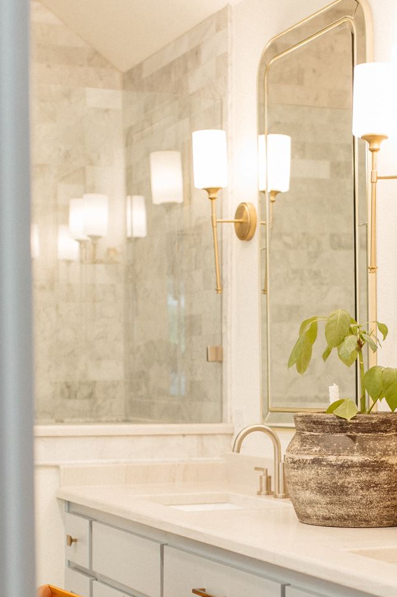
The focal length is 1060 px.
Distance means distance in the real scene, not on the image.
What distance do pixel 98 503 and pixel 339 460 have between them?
87 cm

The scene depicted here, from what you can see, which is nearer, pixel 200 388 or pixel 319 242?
pixel 319 242

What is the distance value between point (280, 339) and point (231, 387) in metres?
0.38

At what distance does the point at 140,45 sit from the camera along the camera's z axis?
4105mm

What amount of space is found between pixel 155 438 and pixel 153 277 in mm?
597

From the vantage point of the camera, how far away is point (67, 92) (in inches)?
149

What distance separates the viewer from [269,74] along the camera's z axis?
126 inches

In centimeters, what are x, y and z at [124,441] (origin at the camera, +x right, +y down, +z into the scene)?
(-24, 45, 335)

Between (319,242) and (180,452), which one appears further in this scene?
(180,452)

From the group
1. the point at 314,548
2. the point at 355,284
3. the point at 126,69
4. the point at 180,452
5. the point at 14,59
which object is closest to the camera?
the point at 14,59

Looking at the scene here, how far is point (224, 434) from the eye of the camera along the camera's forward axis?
3.43 metres

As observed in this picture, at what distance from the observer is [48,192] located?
372cm

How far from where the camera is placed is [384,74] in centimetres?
245

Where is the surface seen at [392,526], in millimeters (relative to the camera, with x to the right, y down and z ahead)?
(415, 485, 2214)

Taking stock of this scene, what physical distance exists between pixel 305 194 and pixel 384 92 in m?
0.55

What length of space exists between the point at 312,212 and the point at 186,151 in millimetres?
902

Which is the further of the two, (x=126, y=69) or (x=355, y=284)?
(x=126, y=69)

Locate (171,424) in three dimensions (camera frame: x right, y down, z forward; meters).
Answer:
(-0.09, 0.41, 3.48)

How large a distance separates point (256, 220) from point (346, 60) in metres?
0.66

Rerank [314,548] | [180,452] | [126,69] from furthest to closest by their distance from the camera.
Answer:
[126,69] → [180,452] → [314,548]

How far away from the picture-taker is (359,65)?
2.51 meters

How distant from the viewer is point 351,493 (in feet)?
7.20

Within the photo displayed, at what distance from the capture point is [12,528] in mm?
757
